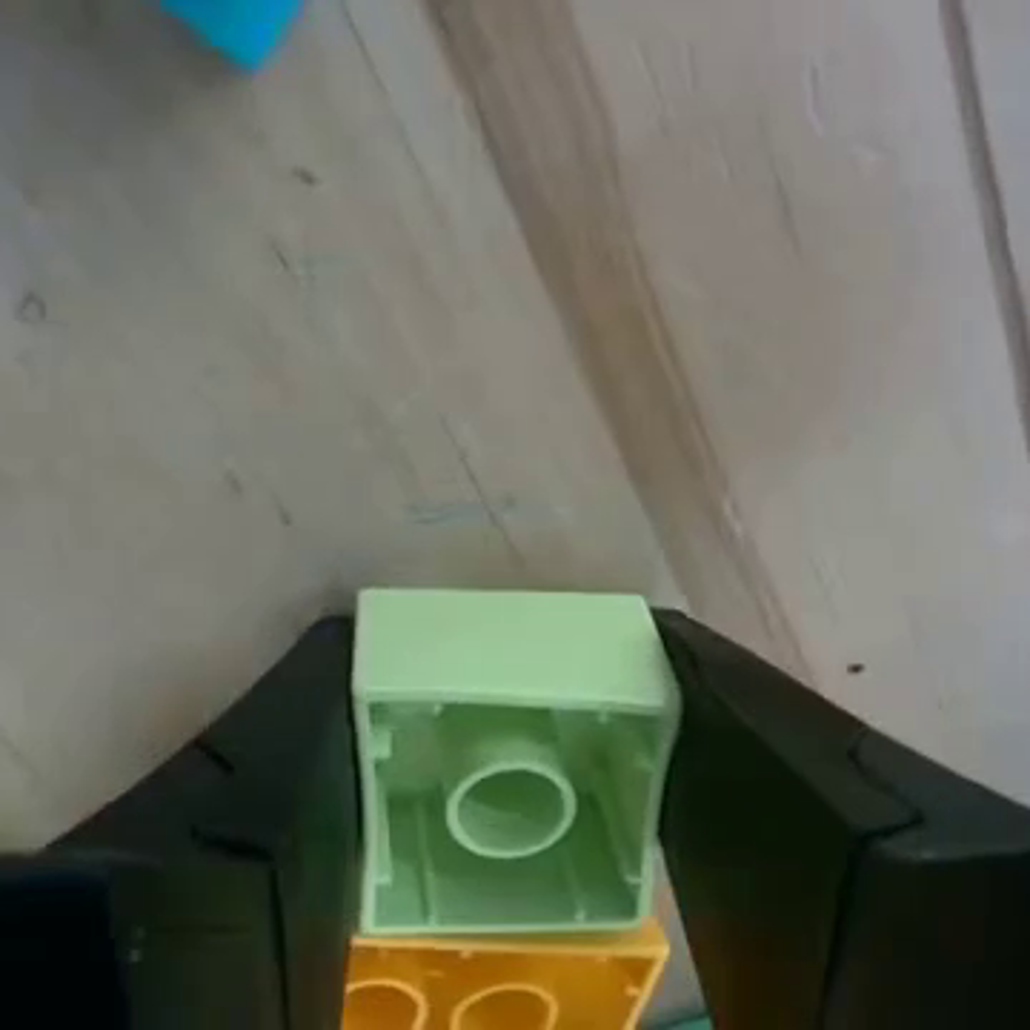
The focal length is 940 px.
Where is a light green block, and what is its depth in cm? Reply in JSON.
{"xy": [513, 685], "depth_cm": 8.6}
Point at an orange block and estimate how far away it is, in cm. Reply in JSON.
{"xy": [559, 982], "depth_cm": 10.6}
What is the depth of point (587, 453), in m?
0.102
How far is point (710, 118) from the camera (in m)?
0.088
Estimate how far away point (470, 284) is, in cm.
9.2
